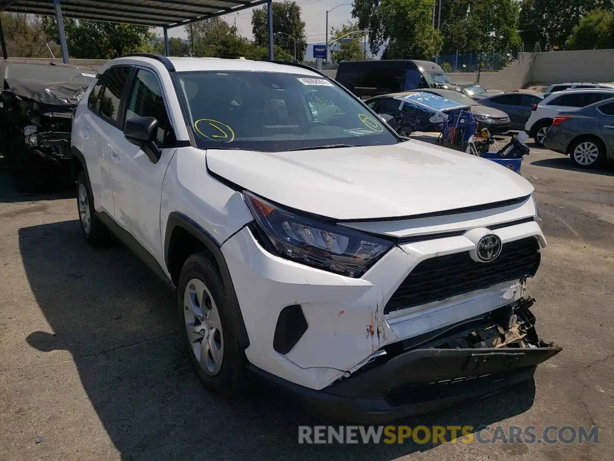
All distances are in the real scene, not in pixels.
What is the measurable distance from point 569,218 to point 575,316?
3216 mm

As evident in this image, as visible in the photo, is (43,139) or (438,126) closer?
(43,139)

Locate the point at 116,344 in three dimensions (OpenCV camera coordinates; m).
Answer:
(-1.30, 0.78, 3.40)

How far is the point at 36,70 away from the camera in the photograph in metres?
8.29

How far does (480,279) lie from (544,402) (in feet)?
3.28

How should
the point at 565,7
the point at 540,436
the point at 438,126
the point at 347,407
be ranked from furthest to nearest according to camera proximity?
the point at 565,7
the point at 438,126
the point at 540,436
the point at 347,407

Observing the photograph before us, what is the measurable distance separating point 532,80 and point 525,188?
4631 cm

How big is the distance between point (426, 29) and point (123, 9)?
29.1 metres

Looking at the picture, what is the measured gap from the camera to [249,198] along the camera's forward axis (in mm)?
2332

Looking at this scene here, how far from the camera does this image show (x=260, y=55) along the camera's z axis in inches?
1460

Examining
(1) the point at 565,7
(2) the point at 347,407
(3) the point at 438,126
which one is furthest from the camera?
(1) the point at 565,7

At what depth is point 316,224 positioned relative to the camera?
217 centimetres

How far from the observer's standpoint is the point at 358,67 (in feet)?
55.5

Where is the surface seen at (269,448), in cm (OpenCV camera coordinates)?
(-19, 108, 247)

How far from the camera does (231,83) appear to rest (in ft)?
11.6

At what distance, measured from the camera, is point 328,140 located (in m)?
3.35

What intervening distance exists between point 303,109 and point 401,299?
200cm

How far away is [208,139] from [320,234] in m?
1.22

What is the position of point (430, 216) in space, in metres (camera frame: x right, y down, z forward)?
(0.56, -0.06, 2.24)

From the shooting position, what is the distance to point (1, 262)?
4.79 metres

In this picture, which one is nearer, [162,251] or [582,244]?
[162,251]

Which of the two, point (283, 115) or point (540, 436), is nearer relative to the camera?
point (540, 436)

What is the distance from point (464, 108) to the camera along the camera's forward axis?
37.2ft
